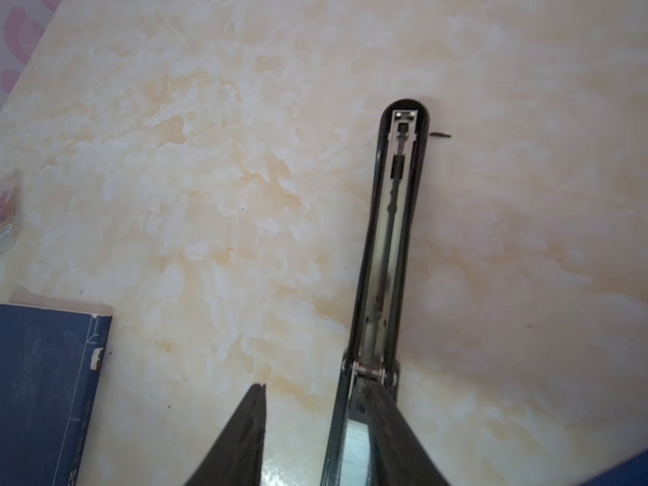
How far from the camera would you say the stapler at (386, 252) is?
Close to 0.145 m.

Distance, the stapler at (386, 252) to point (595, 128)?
The distance is about 0.138 m.

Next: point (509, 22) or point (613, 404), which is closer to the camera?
Point (613, 404) sits closer.

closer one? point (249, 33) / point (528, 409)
It's point (528, 409).

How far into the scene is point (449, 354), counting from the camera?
Around 0.152 m.

